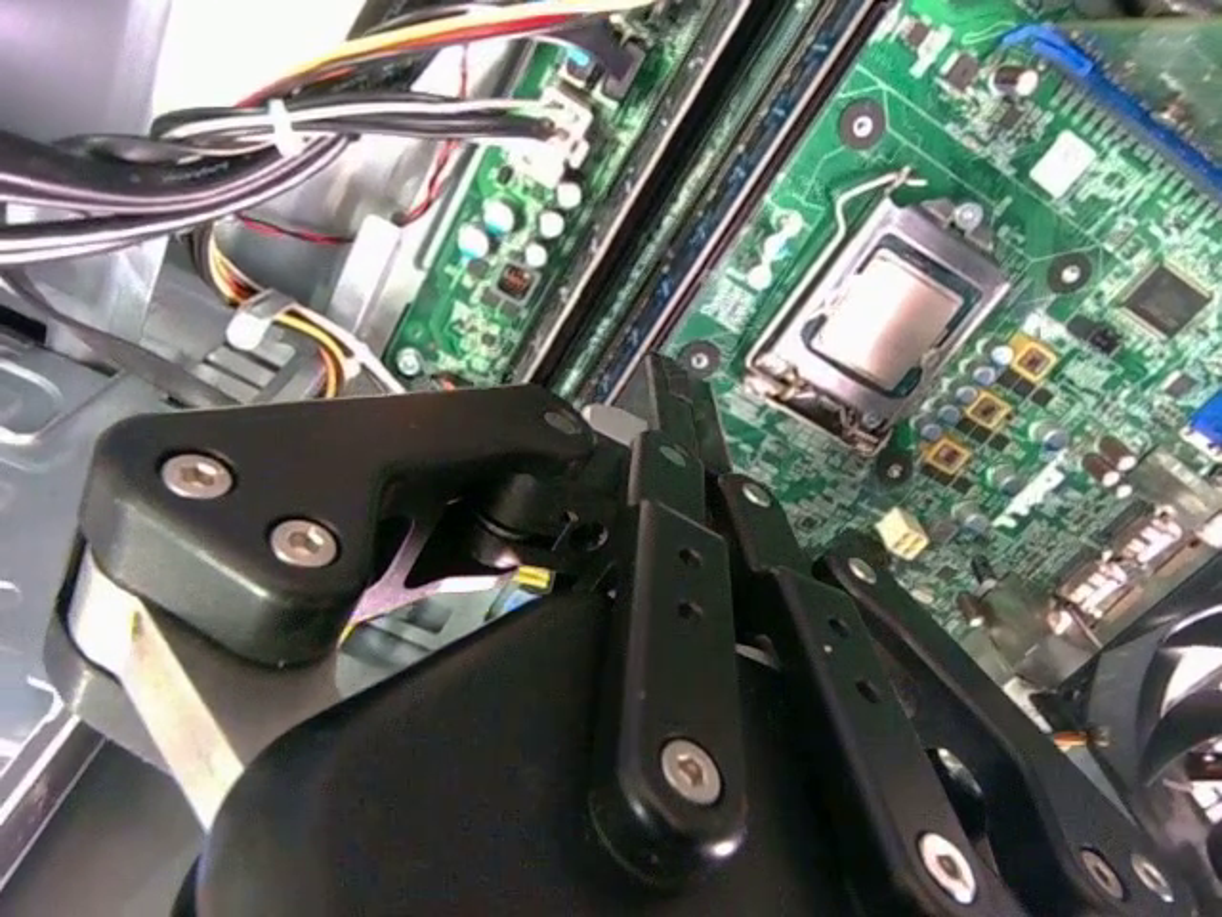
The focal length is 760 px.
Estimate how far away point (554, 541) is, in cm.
11.4
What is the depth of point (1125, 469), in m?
0.23
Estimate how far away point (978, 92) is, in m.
0.19
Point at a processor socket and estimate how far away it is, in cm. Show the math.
Position in the image: (888, 304)
Opposite edges: (800, 415), (951, 228)
Size in the image = √((951 − 800)² + (415 − 228)²) = 240 px
Actual size ≈ 6.6 cm
Depth = focal length × actual size ÷ size in the image = 760 × 6.6 ÷ 240 = 20.9 cm
